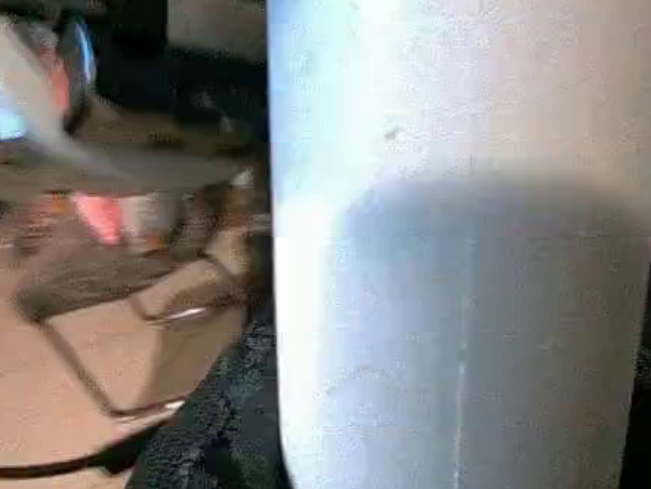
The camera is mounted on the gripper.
1. distance from camera to the spot at (x=611, y=357), in meters? Format: JSON
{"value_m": 0.06}
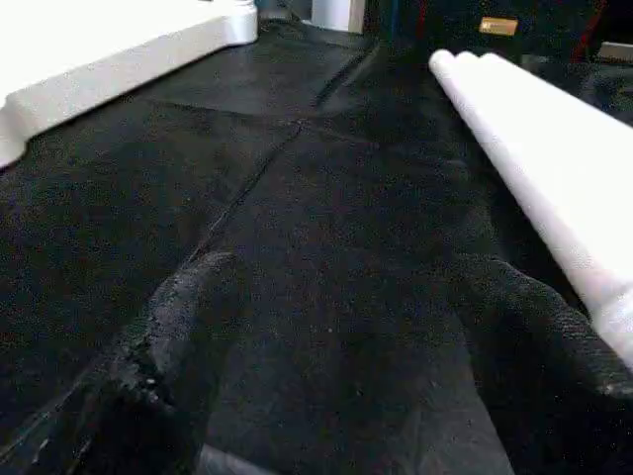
2. distance from camera to the spot at (x=539, y=316), in meters? Format: JSON
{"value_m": 0.08}
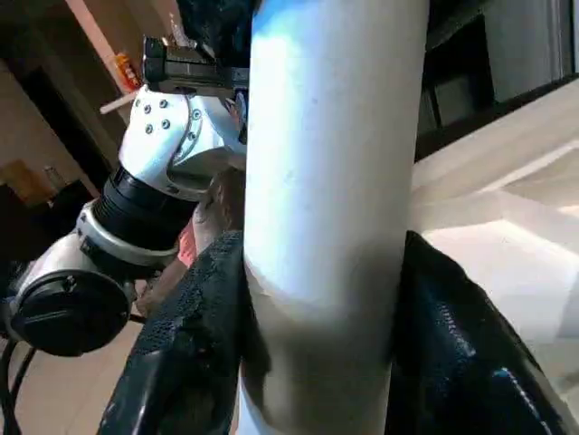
3. distance from camera to the spot at (x=379, y=326), in meters? Format: JSON
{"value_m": 0.08}
